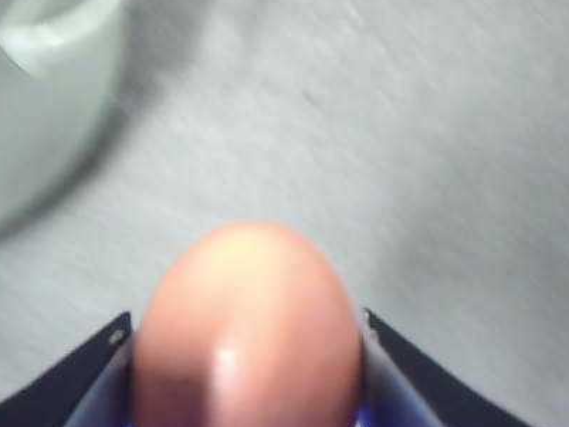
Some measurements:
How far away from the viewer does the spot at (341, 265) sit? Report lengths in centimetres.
32.6 cm
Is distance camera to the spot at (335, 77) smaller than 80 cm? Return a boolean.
true
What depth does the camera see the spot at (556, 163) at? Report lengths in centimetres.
33.7 cm
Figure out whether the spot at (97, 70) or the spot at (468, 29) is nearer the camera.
the spot at (97, 70)
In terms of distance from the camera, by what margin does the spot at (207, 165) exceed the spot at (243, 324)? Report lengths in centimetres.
23.0 cm
